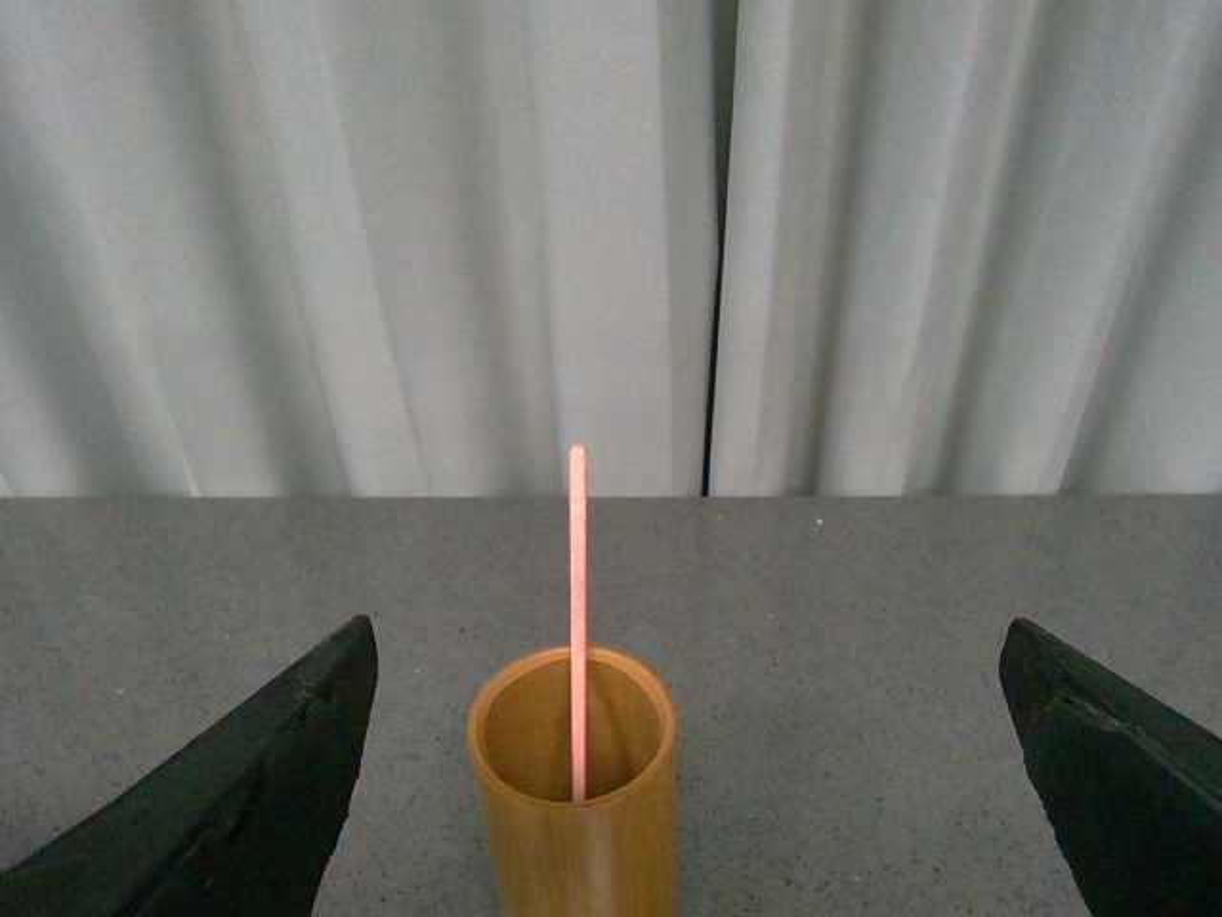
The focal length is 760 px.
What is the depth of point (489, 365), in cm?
63.0
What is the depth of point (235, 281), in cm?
59.7
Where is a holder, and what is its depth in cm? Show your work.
Position in the image: (573, 820)
Endpoints: (478, 781), (673, 781)
Size in pixels = 673 - 478 = 195 px
Physical size ~ 7.0 cm
Depth = focal length * physical size / size in pixels = 760 * 7.0 / 195 = 27.3 cm
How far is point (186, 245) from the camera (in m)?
0.568
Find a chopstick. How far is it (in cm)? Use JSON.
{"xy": [577, 593], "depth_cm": 31.3}
